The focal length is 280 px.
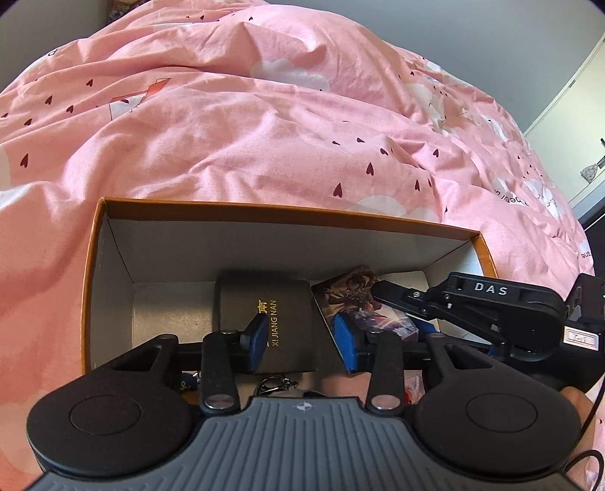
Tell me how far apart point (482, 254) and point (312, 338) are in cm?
17.4

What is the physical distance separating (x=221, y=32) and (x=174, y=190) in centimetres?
32.1

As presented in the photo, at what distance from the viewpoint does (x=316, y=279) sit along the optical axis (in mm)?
256

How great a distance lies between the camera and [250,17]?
1.404 ft

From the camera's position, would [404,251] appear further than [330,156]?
No

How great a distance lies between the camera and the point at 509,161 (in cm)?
63.0

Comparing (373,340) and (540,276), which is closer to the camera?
(373,340)

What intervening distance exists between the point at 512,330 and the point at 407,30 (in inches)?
76.17

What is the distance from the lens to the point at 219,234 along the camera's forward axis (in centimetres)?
15.7

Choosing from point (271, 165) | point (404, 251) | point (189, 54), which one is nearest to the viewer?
point (404, 251)

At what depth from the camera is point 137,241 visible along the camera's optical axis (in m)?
0.14

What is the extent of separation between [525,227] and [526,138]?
2.36 meters

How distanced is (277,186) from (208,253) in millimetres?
123

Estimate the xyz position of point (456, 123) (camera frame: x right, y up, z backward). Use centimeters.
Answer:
(41.7, 35.1, -63.0)

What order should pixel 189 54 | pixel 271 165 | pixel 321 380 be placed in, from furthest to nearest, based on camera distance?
pixel 189 54, pixel 271 165, pixel 321 380

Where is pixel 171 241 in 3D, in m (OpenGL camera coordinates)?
(-0.077, 0.006, -0.154)

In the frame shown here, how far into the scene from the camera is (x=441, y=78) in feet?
2.63

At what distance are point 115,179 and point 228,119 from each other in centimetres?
13.9

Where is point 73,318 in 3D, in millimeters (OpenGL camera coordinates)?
(-177, -52, -160)

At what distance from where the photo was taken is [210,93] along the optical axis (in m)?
0.31

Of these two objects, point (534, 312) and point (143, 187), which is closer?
point (534, 312)

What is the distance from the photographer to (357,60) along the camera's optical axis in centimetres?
40.4

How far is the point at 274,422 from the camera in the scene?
54 millimetres
